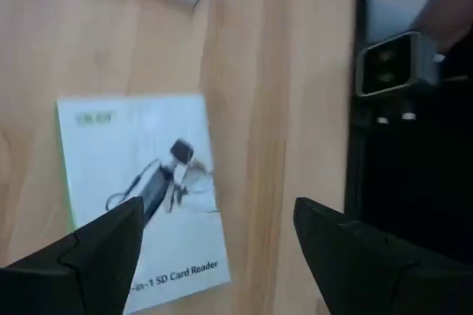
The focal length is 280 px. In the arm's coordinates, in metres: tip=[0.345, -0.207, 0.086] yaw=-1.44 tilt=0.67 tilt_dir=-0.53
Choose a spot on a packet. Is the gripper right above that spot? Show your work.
Packet: pixel (135, 175)
Spot straight below the gripper: (167, 209)
Error right in the image ≈ -0.019 m
Error up in the image ≈ 0.019 m
Image right, in the arm's axes = (cos(yaw), sin(yaw)) = (cos(-1.44), sin(-1.44)) = (0.130, -0.991)
Image up, in the arm's axes = (-sin(yaw), cos(yaw)) = (0.991, 0.130)
Move = error right × image right + error up × image up = -0.019 × (0.130, -0.991) + 0.019 × (0.991, 0.130) = (0.016, 0.021) m
New position = tip + move = (0.345, -0.207) + (0.016, 0.021) = (0.361, -0.186) m
Length of the move = √(0.016² + 0.021²) = 0.026 m
Lined up (within 0.02 m)? 0.026 ≥ 0.02, so no
